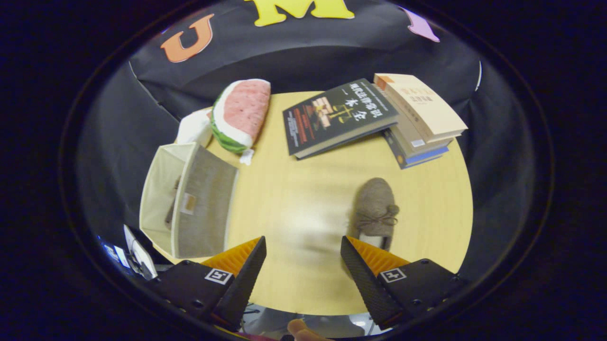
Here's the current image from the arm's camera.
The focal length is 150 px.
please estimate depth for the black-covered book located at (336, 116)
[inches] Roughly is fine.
12 in
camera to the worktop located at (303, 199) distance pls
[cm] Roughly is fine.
33 cm
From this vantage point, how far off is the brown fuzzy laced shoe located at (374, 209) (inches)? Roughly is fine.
9 in
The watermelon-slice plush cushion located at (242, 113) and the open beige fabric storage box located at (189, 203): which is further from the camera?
The watermelon-slice plush cushion
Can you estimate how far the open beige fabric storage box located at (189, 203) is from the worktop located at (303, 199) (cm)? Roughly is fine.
24 cm
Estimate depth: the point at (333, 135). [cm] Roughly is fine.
31 cm
